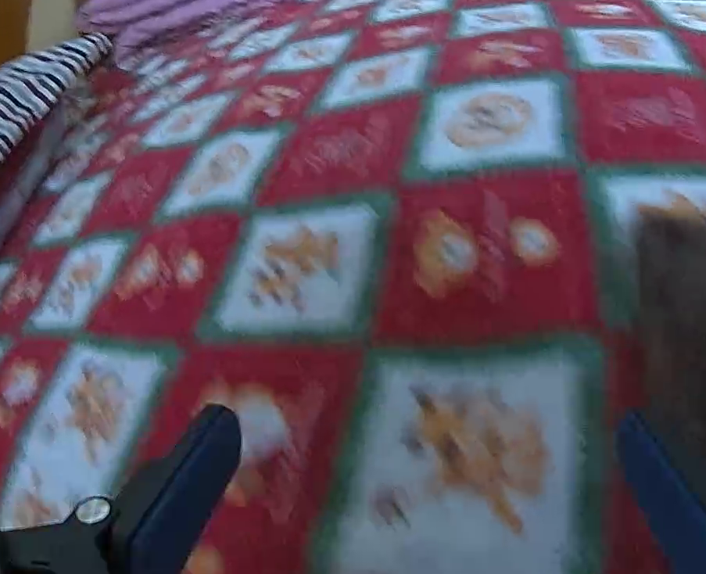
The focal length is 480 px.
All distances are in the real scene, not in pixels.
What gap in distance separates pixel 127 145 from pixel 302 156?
10.19 inches

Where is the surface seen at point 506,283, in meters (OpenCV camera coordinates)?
(0.064, -0.001, 0.194)

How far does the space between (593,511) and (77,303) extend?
0.327m

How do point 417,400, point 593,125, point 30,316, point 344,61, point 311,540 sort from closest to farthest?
point 311,540, point 417,400, point 593,125, point 30,316, point 344,61

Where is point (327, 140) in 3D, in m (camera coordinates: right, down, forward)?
(-0.018, -0.098, 0.311)

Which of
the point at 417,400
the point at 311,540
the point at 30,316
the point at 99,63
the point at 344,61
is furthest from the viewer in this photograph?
the point at 99,63

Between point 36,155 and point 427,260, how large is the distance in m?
0.512

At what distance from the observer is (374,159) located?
10.95 inches

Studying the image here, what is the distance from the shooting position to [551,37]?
31.4 cm

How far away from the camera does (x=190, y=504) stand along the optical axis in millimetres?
87

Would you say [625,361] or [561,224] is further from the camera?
[561,224]

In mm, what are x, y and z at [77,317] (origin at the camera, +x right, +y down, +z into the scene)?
(-189, 21, 288)

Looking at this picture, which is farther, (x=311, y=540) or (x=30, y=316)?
(x=30, y=316)

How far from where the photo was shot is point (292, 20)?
0.562m

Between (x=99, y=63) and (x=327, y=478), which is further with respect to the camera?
(x=99, y=63)

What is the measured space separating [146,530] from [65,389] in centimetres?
21.7

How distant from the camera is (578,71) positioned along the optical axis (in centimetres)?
27.0

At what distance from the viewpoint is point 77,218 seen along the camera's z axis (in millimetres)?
386

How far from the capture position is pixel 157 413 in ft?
0.696

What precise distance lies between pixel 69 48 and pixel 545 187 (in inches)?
22.61

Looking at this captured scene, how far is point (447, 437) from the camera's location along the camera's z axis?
16.0 cm

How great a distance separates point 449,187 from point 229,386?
147 mm

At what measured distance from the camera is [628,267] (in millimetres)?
174
